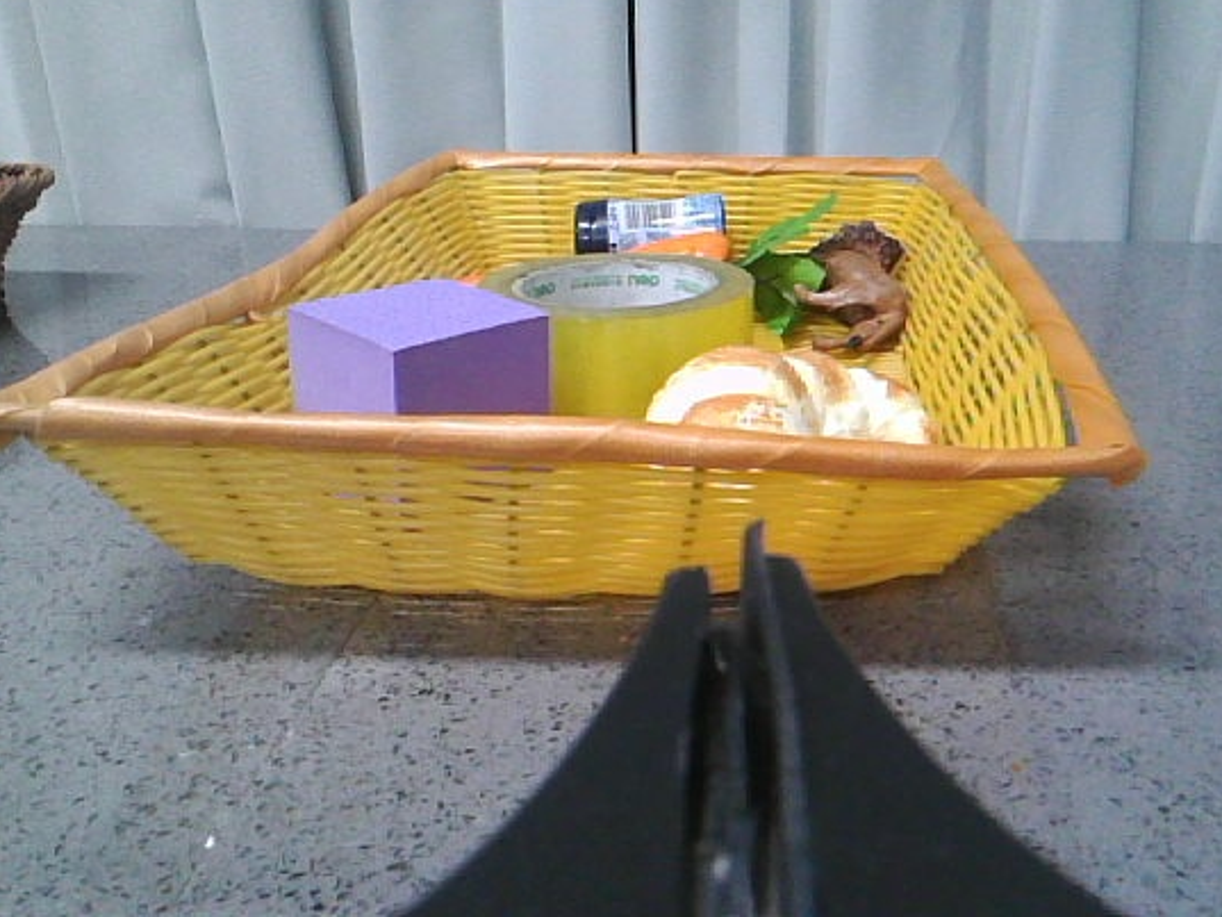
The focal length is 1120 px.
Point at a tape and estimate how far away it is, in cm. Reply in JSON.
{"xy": [633, 315], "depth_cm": 39.7}
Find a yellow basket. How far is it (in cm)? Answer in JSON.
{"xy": [171, 415], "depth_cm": 27.0}
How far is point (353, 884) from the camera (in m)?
0.230
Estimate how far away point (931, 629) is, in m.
0.315
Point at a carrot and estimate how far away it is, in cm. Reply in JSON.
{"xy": [717, 240], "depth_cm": 54.2}
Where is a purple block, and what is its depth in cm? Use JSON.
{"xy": [426, 347], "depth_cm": 32.7}
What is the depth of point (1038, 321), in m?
0.357
